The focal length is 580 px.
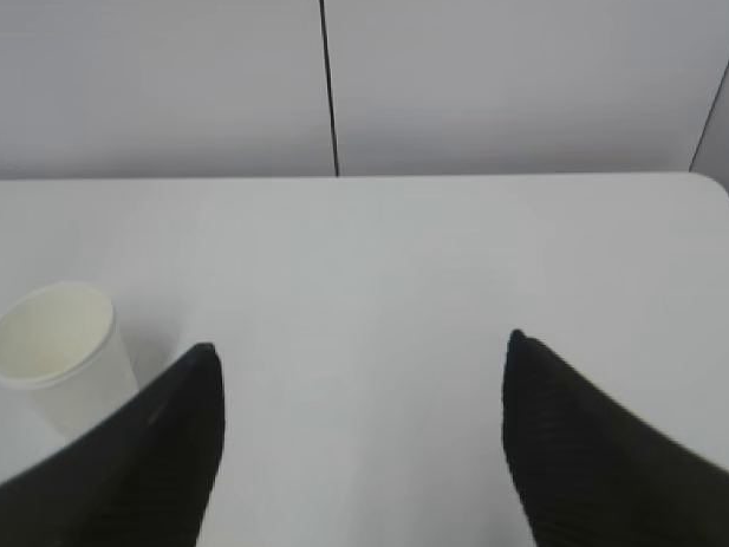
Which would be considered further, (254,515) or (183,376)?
(254,515)

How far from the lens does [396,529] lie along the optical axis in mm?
347

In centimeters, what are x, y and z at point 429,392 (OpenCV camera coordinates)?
(4.6, 8.4, 41.0)

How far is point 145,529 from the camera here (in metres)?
0.083

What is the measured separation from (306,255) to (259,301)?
0.064 m

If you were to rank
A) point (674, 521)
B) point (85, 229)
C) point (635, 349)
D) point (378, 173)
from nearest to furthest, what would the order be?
point (674, 521) → point (635, 349) → point (85, 229) → point (378, 173)

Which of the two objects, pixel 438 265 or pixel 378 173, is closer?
pixel 438 265

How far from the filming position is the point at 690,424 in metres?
0.382

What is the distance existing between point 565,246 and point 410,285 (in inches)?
5.62

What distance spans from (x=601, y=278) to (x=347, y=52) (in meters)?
0.301

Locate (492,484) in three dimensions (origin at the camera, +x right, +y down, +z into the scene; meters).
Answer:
(0.078, 0.130, 0.362)

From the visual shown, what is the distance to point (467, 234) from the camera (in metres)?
0.525

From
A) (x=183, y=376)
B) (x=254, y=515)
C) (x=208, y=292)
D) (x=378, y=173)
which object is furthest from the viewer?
(x=378, y=173)

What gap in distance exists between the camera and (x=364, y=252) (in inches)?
20.34

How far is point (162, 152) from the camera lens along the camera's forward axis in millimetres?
616

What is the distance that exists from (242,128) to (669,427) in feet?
1.511

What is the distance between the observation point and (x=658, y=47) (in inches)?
20.76

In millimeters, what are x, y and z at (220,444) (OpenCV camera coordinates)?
(-29, 34, 118)

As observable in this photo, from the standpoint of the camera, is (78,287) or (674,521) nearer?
(674,521)

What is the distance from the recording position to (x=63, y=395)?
0.342 metres

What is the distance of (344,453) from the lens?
0.383m

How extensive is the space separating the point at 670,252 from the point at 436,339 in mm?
222

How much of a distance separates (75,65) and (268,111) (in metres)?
0.183
